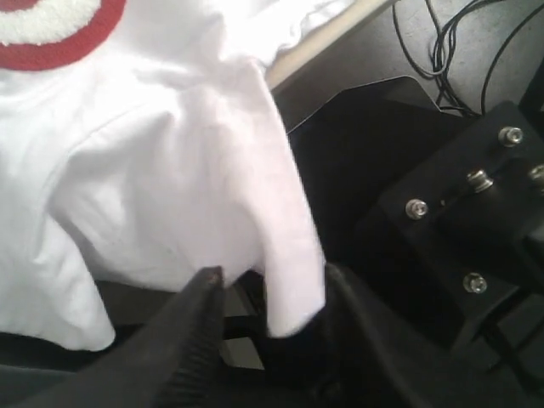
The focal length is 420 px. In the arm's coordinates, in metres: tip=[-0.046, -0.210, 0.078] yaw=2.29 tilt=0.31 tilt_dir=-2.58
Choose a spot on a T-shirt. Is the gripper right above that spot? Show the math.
T-shirt: pixel (154, 154)
Spot straight below the gripper: (269, 263)
Error right in the picture ~ -0.052 m
Error up in the picture ~ 0.043 m
Picture right, in the arm's axes = (cos(yaw), sin(yaw)) = (cos(2.29), sin(2.29)) = (-0.659, 0.752)
Picture up, in the arm's axes = (-sin(yaw), cos(yaw)) = (-0.752, -0.659)
Move = error right * picture right + error up * picture up = -0.052 * (-0.659, 0.752) + 0.043 * (-0.752, -0.659) = (0.002, -0.067) m
Target = tip + move = (-0.046, -0.210) + (0.002, -0.067) = (-0.044, -0.277) m
Length of the move = sqrt(0.002**2 + (-0.067)**2) = 0.067 m
Lined up (within 0.02 m)? 0.067 >= 0.02, so no
